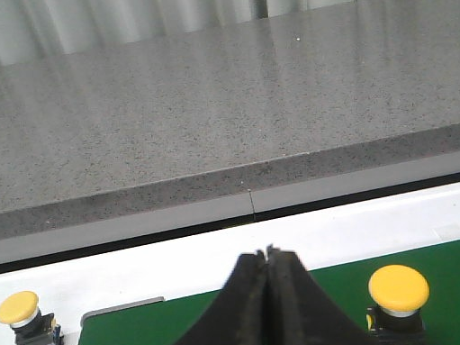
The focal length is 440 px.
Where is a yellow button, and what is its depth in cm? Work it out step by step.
Position in the image: (399, 287)
Edges: (368, 288), (428, 288)
Apparent size = 428 - 368 = 60 px
Physical size ≈ 4.0 cm
Distance = focal length · physical size / apparent size = 440 · 4.0 / 60 = 29.3 cm
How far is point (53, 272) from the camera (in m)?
0.579
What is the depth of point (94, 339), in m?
0.397
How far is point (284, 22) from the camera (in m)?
1.017
